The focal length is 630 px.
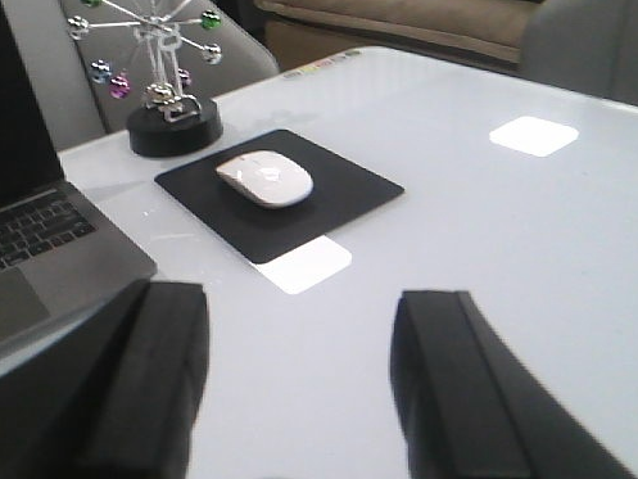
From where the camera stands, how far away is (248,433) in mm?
374

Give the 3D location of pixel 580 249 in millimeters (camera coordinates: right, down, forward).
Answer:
(197, 7, 485)

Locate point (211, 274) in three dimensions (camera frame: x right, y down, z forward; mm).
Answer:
(-85, 27, 498)

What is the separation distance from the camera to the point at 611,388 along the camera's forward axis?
379 mm

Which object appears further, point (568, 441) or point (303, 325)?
point (303, 325)

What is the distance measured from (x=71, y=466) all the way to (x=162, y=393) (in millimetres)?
14

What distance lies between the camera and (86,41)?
858 mm

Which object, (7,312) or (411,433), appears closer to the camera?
(411,433)

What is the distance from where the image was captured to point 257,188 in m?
0.557

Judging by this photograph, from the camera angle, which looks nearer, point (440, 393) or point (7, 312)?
point (440, 393)

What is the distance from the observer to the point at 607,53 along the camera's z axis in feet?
2.893

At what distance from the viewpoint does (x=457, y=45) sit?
1.280 m

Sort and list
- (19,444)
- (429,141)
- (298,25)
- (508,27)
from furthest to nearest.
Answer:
(298,25)
(508,27)
(429,141)
(19,444)

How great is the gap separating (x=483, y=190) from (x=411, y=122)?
0.530 ft

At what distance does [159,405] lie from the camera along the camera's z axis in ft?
0.279

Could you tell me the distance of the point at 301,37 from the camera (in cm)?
159.8

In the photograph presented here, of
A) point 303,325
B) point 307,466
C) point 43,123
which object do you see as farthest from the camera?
point 43,123

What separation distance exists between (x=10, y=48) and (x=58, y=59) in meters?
0.298

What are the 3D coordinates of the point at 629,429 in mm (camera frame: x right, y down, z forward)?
(167, 101, 357)

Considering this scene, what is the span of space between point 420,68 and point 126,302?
0.782 m

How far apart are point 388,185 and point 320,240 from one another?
0.334 ft

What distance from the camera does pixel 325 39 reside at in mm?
1535
